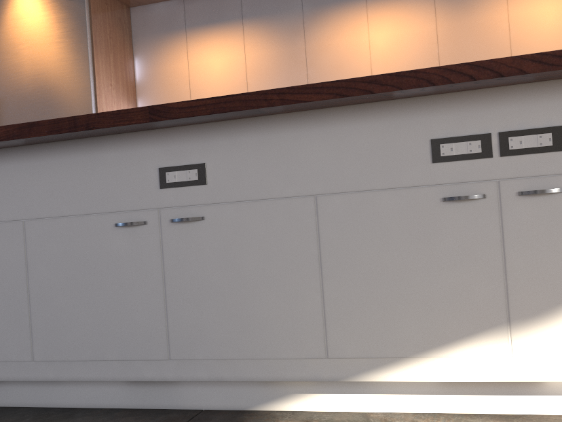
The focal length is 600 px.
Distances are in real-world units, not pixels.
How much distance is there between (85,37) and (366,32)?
204 centimetres

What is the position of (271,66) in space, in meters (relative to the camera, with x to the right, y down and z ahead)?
(-0.08, -1.11, 4.62)

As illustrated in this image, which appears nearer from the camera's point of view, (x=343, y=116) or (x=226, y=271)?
(x=343, y=116)

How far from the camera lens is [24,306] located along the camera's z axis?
2092 millimetres

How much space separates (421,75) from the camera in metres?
1.57

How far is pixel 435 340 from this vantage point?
5.48 feet

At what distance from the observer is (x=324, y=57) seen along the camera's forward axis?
450 cm

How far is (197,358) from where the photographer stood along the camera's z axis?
74.6 inches

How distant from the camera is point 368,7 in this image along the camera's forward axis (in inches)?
173

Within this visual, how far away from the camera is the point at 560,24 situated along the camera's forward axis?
3991 mm

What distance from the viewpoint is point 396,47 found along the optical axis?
4.33 metres

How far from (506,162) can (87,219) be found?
4.34 ft

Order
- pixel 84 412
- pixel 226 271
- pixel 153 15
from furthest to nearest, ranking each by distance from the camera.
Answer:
pixel 153 15 → pixel 84 412 → pixel 226 271

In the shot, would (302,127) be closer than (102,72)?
Yes

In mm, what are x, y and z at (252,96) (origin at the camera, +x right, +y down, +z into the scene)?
(-82, -325, 1710)

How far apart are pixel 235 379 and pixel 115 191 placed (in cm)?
72

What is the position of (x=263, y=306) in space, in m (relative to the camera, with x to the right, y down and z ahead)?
(-0.05, 0.29, 1.83)

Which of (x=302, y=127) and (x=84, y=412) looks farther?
(x=84, y=412)

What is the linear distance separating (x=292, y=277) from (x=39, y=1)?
3715 millimetres

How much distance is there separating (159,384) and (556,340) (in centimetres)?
123

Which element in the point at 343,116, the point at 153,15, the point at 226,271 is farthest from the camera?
the point at 153,15

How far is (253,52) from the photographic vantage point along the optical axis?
467cm

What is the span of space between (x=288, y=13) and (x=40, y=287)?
3180mm
